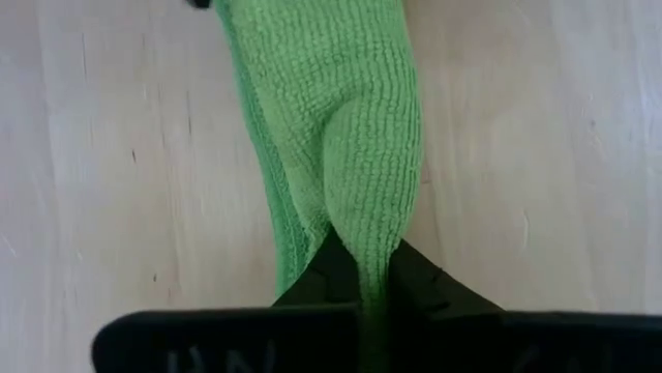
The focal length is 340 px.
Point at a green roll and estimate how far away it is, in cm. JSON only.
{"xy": [364, 244], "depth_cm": 9.0}
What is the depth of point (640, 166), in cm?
9.1
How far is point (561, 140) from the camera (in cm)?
9.3
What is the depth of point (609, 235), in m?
0.09
